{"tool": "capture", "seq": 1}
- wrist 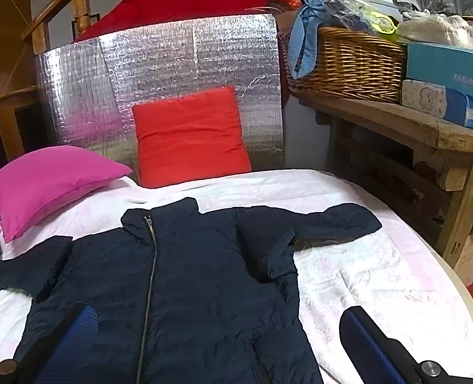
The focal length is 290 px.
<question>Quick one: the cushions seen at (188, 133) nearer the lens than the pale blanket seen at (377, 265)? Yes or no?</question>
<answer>No</answer>
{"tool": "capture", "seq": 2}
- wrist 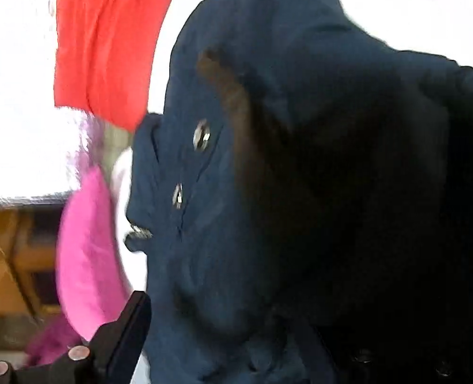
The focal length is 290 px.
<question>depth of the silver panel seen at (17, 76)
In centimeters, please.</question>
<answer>61.1</answer>
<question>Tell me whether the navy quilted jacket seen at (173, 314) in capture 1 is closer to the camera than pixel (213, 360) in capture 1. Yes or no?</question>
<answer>No</answer>
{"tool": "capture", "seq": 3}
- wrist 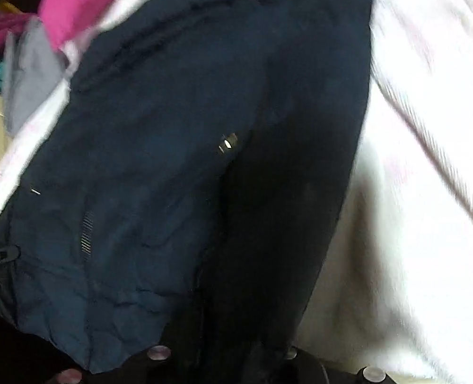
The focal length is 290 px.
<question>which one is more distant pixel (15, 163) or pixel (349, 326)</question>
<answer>pixel (15, 163)</answer>
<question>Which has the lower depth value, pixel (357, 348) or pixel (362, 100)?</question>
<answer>pixel (357, 348)</answer>
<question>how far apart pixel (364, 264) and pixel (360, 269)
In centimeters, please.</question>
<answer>0.3</answer>
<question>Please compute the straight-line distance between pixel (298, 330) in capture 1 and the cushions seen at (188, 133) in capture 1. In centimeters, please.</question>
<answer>82.8</answer>
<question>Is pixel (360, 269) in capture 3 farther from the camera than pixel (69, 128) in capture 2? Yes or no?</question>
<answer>No</answer>
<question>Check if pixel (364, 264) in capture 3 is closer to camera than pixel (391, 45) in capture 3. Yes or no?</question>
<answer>Yes</answer>
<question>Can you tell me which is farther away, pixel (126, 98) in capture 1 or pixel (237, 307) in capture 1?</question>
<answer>pixel (126, 98) in capture 1</answer>
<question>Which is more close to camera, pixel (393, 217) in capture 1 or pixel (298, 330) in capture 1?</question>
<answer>pixel (298, 330) in capture 1</answer>
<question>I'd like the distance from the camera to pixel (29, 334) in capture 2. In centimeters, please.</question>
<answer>318.8</answer>
